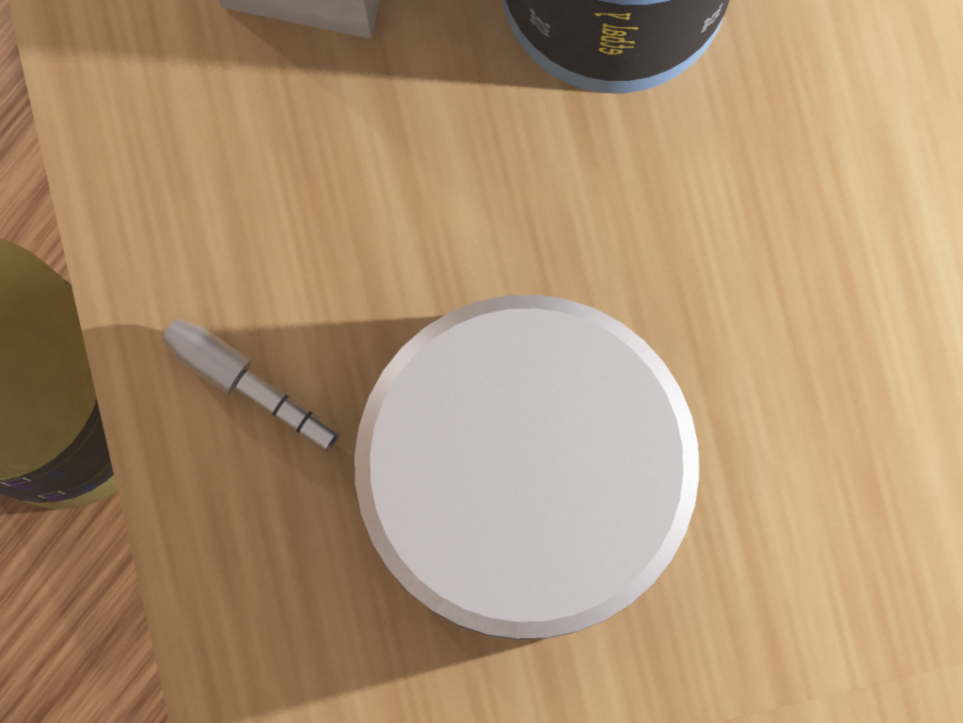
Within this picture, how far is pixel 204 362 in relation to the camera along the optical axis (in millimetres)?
653

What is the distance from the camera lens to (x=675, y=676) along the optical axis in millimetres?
654

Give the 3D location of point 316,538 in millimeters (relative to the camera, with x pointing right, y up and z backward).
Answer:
(-43, -45, -658)

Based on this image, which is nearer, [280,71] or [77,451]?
[280,71]

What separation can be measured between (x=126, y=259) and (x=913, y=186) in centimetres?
20.7

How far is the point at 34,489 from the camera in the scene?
2.878ft

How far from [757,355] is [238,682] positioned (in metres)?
0.158

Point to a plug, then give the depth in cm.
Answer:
[239,377], 65.5 cm

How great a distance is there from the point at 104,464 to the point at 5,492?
0.039 metres

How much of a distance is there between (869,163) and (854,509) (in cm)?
9.1

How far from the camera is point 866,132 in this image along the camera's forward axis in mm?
670

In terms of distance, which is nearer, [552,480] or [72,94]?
[552,480]

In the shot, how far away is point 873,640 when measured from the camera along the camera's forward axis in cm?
65.4

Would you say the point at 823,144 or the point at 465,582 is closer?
the point at 465,582

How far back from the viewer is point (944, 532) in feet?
2.157

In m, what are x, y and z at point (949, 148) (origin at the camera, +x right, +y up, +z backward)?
(0.123, 0.056, -0.669)

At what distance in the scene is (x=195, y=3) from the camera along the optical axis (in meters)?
0.674

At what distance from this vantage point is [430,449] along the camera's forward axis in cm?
62.5
